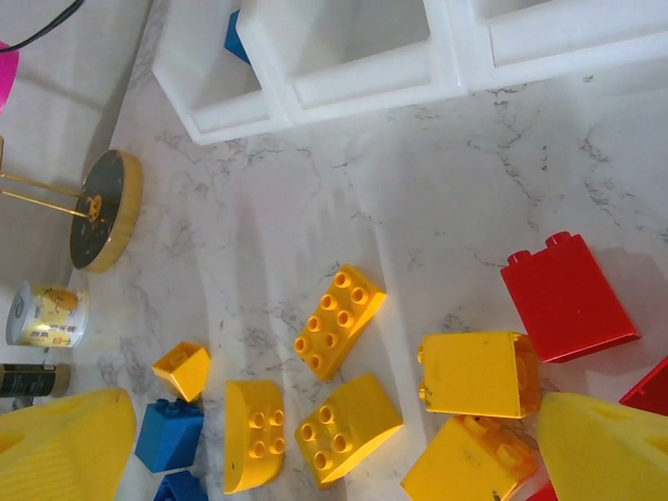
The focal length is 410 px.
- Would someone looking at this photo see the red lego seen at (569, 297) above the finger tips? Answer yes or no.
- yes
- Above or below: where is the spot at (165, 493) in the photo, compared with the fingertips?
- below
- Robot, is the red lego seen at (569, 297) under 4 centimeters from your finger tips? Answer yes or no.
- no
